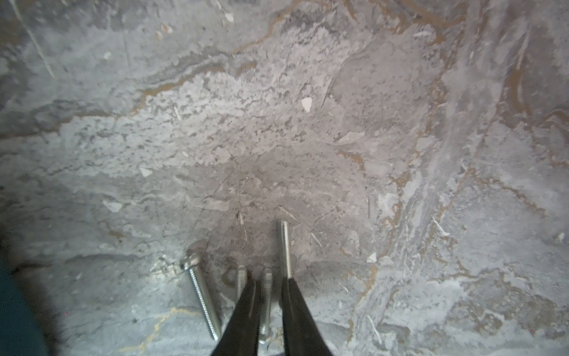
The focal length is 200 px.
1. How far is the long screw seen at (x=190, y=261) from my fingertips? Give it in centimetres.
4.2 centimetres
